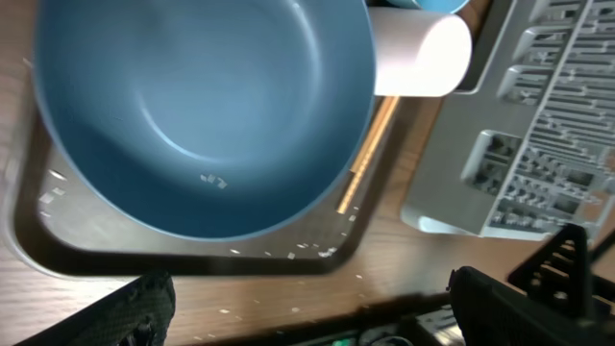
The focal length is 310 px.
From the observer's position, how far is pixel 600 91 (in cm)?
43.6

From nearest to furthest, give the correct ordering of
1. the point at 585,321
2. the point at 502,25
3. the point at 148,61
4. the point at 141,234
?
the point at 148,61 < the point at 141,234 < the point at 585,321 < the point at 502,25

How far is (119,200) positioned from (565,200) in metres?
0.81

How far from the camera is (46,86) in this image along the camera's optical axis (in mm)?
148

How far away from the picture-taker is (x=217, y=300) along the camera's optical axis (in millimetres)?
292

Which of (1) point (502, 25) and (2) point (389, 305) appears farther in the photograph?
(2) point (389, 305)

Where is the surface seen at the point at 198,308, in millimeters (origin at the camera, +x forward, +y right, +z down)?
(283, -101, 122)

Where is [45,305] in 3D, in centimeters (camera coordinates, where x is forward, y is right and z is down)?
(21.4, -18.3, 9.1)

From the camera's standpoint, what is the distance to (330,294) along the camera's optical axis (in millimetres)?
382

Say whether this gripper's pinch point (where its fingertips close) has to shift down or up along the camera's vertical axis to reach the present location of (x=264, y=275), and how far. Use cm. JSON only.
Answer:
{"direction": "down", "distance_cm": 6.2}

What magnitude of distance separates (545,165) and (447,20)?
511mm

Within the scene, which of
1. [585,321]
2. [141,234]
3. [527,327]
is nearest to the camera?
[527,327]

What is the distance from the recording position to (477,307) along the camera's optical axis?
7.6 cm

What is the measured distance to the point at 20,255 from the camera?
19.2 centimetres

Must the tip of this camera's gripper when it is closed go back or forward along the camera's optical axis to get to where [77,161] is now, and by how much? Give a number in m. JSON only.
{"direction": "forward", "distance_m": 0.066}

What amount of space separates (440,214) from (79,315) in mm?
353

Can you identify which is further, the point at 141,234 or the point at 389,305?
the point at 389,305

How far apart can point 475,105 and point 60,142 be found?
36.8 centimetres

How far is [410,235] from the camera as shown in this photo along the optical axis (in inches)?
17.14

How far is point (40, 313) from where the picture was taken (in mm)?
215

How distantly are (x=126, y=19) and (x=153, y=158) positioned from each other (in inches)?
3.34

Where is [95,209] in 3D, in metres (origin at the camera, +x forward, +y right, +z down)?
(0.208, -0.144, 0.024)

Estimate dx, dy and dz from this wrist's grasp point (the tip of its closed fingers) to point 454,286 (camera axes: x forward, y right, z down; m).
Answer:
(-0.008, 0.042, -0.002)

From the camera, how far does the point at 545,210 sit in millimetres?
651

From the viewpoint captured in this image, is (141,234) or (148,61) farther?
(141,234)

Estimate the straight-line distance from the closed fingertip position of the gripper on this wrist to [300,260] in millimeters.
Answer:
238

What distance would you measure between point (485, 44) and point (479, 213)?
0.19m
